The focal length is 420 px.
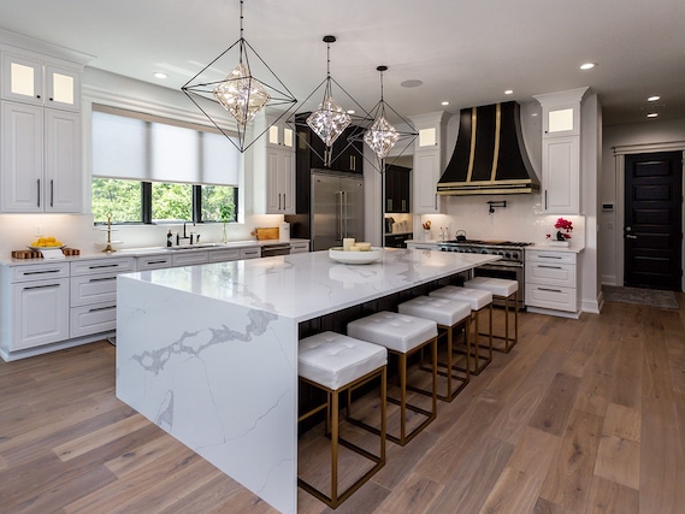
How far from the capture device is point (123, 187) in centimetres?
489

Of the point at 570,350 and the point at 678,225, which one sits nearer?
the point at 570,350

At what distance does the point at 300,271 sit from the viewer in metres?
2.92

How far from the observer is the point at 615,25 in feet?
11.5

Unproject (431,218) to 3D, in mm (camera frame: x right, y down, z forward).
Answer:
(1447, -628, 6936)

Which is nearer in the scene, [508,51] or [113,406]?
[113,406]

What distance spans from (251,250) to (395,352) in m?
3.57

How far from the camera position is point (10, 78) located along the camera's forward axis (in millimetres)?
3602

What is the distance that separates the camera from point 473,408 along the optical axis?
2748 mm

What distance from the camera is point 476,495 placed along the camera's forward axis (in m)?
1.89

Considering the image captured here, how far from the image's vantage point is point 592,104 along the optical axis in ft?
17.9

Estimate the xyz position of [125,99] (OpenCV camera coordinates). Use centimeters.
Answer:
(-243, -177, 470)

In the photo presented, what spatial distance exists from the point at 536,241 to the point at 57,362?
19.3 ft

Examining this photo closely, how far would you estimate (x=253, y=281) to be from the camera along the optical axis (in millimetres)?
2485

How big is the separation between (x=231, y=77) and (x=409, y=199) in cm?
582

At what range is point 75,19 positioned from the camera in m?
3.29

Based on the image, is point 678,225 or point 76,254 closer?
point 76,254

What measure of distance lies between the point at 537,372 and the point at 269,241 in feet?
12.5

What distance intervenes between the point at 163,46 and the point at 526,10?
308 centimetres

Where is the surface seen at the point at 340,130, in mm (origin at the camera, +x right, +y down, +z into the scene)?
(-23, -1093, 3662)

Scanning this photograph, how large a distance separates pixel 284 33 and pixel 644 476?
3.83 metres

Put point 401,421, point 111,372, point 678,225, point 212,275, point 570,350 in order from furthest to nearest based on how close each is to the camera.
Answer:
1. point 678,225
2. point 570,350
3. point 111,372
4. point 212,275
5. point 401,421

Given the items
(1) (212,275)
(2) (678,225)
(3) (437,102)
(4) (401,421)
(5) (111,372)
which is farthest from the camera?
(2) (678,225)
